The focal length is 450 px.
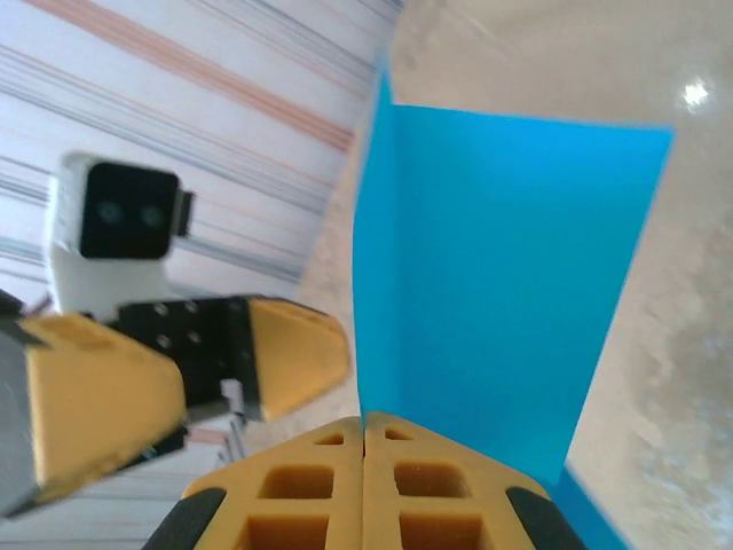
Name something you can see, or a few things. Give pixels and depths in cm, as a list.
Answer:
- sheet (493, 264): 12.1 cm

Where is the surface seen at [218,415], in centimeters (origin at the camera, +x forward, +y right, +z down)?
(22.6, -7.3, 7.2)

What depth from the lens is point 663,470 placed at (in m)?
0.213

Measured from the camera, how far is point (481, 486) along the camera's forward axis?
0.211ft

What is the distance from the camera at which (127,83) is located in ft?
1.827

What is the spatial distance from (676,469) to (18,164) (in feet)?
2.243

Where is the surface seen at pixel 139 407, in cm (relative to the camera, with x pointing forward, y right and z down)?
(11.8, -5.9, 3.6)

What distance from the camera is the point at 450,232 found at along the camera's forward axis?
0.388 ft

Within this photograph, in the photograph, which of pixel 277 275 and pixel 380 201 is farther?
pixel 277 275

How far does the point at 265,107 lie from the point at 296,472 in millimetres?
628

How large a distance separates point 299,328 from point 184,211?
0.078 m

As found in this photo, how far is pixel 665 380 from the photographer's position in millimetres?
222

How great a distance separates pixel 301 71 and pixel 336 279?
305 mm

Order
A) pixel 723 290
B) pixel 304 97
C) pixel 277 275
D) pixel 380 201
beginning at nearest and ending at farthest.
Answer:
1. pixel 380 201
2. pixel 723 290
3. pixel 304 97
4. pixel 277 275

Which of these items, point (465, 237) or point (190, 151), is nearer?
point (465, 237)

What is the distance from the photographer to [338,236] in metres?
0.598

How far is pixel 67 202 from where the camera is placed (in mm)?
178

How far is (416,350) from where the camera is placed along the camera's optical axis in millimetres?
121
